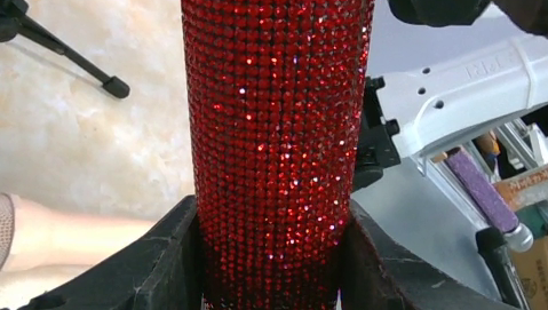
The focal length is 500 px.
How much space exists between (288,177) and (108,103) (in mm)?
359

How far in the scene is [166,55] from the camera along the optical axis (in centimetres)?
50.4

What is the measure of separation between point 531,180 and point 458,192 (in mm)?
165

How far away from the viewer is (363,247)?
104 millimetres

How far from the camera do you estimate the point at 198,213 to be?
0.120m

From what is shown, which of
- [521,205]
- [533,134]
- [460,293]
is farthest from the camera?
[533,134]

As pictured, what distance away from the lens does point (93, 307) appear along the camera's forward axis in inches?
2.83

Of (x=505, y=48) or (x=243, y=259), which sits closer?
(x=243, y=259)

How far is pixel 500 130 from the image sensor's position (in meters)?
1.235

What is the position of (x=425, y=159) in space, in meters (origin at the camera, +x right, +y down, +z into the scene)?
(0.256, 0.008, 0.844)

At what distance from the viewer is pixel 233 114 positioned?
0.096 metres

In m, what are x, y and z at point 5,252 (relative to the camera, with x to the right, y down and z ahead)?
(-0.152, 0.055, 0.277)

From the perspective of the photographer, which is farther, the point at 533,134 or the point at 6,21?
the point at 533,134

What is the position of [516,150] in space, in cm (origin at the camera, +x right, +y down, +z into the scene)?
(61.8, -1.2, 126.3)

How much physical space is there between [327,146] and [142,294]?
46mm

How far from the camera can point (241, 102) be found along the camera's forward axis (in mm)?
94

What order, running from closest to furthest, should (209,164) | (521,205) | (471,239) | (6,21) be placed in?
(209,164) → (6,21) → (471,239) → (521,205)

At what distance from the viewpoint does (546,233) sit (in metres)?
3.177

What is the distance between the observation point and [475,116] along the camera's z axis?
42.4 centimetres

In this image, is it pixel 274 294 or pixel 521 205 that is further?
pixel 521 205

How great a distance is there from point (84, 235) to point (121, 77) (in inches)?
7.08

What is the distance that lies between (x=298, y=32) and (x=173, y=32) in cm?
46.8

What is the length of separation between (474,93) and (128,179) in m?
0.296
